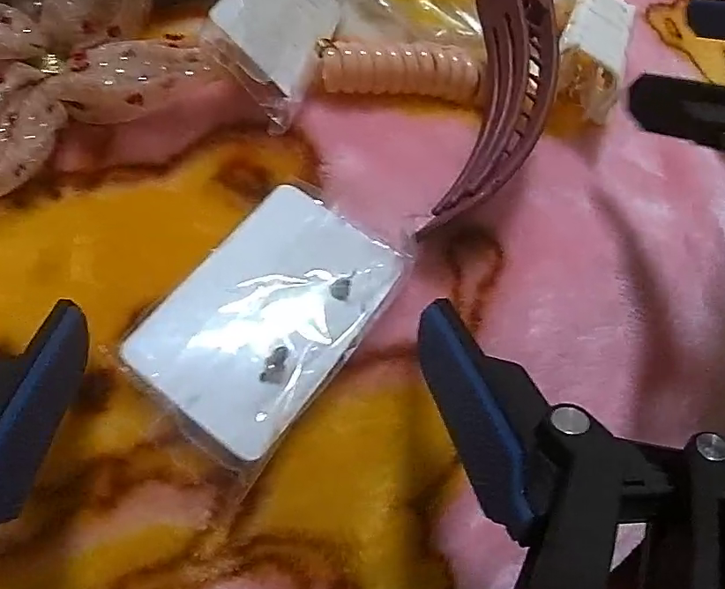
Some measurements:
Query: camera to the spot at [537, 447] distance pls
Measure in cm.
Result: Measured from the camera, the spot at [537, 447] is 8.3 cm away.
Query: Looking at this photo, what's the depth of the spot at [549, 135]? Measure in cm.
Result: The spot at [549, 135] sits 18.6 cm from the camera.
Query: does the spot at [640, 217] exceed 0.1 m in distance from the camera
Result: yes
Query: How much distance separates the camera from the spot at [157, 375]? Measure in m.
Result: From the viewpoint of this photo, the spot at [157, 375] is 0.113 m away.
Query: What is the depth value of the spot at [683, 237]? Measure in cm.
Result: Along the camera's viewing axis, the spot at [683, 237] is 18.5 cm out.
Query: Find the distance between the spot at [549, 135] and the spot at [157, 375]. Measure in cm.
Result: Taking depth into account, the spot at [549, 135] and the spot at [157, 375] are 15.4 cm apart.
